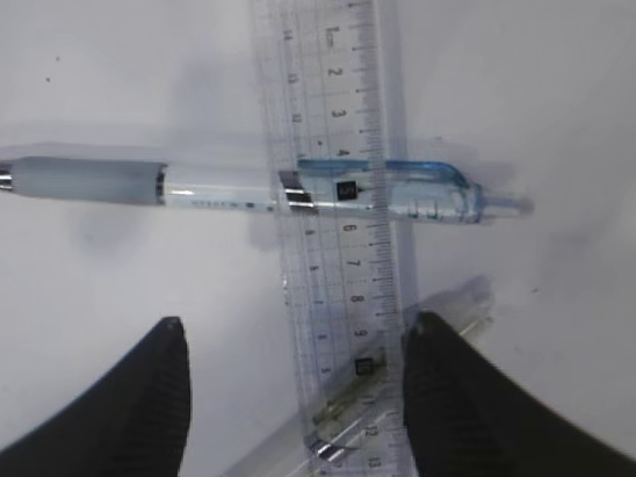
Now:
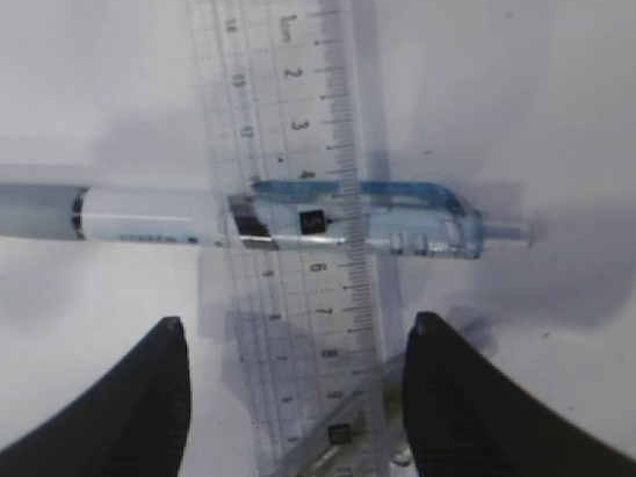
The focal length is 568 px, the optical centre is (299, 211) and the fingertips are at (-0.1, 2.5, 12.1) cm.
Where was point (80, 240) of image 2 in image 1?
[160, 205]
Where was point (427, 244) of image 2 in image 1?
[438, 210]
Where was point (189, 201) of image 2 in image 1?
[248, 174]
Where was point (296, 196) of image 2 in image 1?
[333, 171]
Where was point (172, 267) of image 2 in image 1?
[232, 227]
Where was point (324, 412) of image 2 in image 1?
[352, 348]
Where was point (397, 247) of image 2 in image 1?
[413, 212]
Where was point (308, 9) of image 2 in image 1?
[348, 23]
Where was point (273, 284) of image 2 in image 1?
[313, 241]
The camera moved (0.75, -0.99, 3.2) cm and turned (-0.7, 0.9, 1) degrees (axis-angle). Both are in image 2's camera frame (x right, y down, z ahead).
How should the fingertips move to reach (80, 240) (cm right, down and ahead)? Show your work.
Match in image 1: (160, 205)
Lens distortion: small
With the camera's turn undone = (160, 205) rotated by (0.7, -0.9, -1) degrees = (150, 201)
Shift in x = 150 - 80 = 70 px
Pixels from centre = 150 - 299 = -149 px
Depth = (focal length * move right - pixels from centre * move ahead) / shift = (568 * 0.75 - (-149) * 3.2) / 70 = (426 - (-476.8)) / 70 = 902.8 / 70 = 12.9 cm
Right of the camera = (x - centre x) * depth / focal length = (80 - 299) * 12.9 / 568 = -5.0 cm
Down from the camera = (y - centre y) * depth / focal length = (240 - 211) * 12.9 / 568 = 0.7 cm
From the fingertips = (right, down, depth) - fingertips = (-5.0, 0.7, 12.9) - (-0.1, 2.5, 12.1) = (-4.9, -1.8, 0.8) cm
Between the fingers? no
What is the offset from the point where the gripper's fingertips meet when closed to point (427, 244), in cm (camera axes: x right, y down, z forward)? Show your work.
Match in image 1: (438, 210)
Lens distortion: small
With the camera's turn undone = (438, 210) rotated by (0.7, -0.9, -1) degrees = (428, 201)
Shift in y = 201 - 244 = -43 px
Pixels from centre = 201 - 211 = -10 px
Depth = (focal length * move down - pixels from centre * move ahead) / shift = (568 * (-0.99) - (-10) * 3.2) / (-43) = (-562.32 - (-32)) / (-43) = -530.32 / (-43) = 12.3 cm
Right of the camera = (x - centre x) * depth / focal length = (427 - 299) * 12.3 / 568 = 2.8 cm
Down from the camera = (y - centre y) * depth / focal length = (244 - 211) * 12.3 / 568 = 0.7 cm
From the fingertips = (right, down, depth) - fingertips = (2.8, 0.7, 12.3) - (-0.1, 2.5, 12.1) = (2.9, -1.8, 0.2) cm
Between the fingers? maybe
